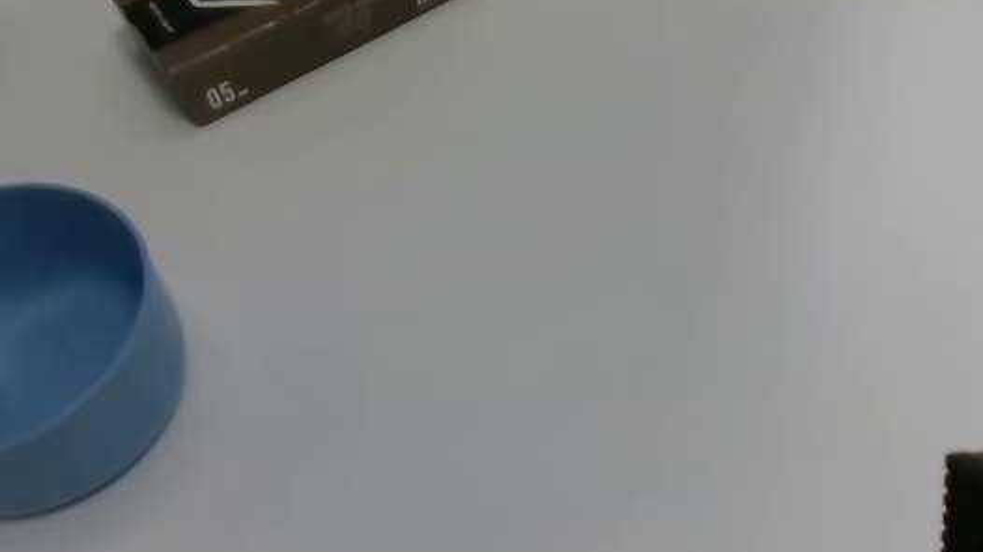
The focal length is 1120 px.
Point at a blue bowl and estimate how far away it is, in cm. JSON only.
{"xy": [66, 339], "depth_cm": 41.7}
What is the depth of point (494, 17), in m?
0.526
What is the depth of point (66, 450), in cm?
35.2
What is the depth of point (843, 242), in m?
0.431
